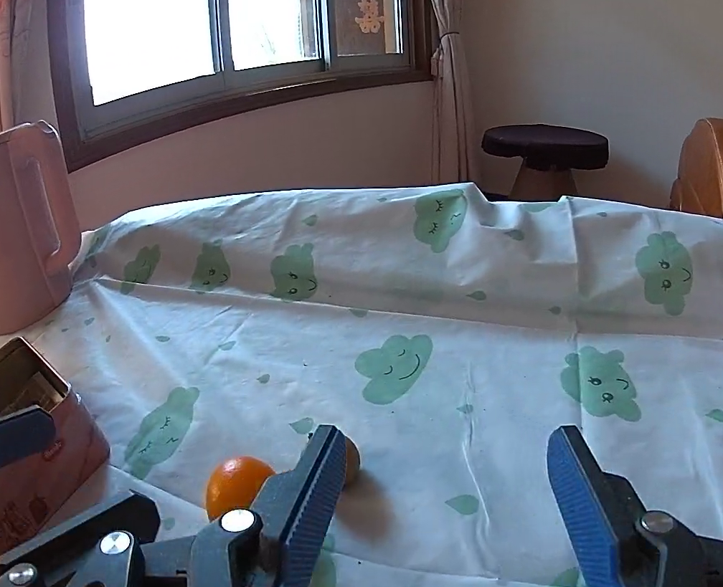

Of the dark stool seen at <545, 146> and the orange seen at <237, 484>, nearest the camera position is the orange.
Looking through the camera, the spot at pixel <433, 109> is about 219.5 centimeters away.
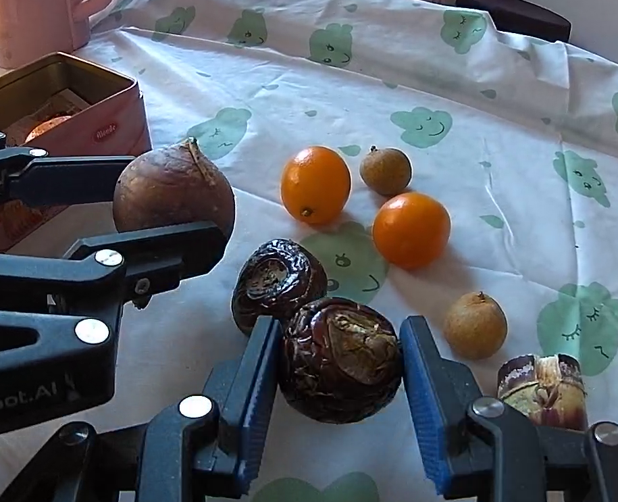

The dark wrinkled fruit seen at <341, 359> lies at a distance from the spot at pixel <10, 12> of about 51.7 centimeters.
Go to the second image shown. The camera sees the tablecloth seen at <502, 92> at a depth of 29.9 centimeters.
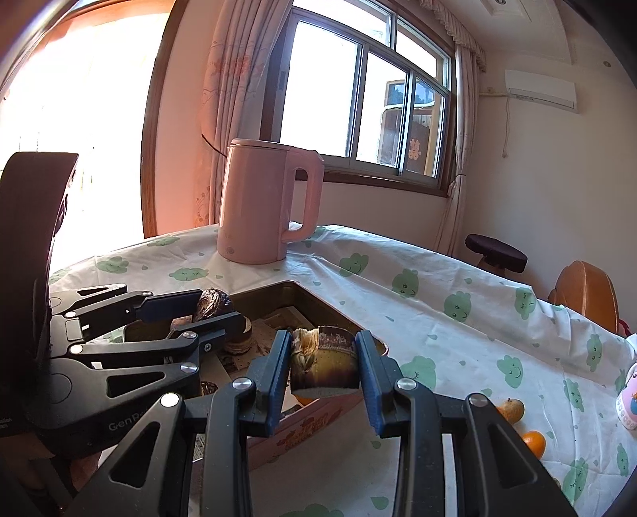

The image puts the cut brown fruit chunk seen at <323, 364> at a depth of 9.6 centimeters.
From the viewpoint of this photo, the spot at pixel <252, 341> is 23.3 centimeters away.
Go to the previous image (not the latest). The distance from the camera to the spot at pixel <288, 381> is 10.9 centimeters.
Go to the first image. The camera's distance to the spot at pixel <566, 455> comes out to 9.5 centimeters.
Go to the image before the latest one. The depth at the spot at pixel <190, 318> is 16.4 centimeters.
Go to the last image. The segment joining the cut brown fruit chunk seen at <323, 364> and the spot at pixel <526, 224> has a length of 252.0 centimeters.
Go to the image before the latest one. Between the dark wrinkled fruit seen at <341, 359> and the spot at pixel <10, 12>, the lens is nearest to the dark wrinkled fruit seen at <341, 359>.
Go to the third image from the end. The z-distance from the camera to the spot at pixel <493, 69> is 214.1 centimeters.
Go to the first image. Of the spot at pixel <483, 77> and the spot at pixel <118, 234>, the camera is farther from the spot at pixel <483, 77>.
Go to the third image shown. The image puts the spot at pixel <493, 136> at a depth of 167.1 centimeters.
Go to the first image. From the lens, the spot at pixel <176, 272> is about 40.6 centimeters away.
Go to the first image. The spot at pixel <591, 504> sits 7.4 centimeters from the camera.
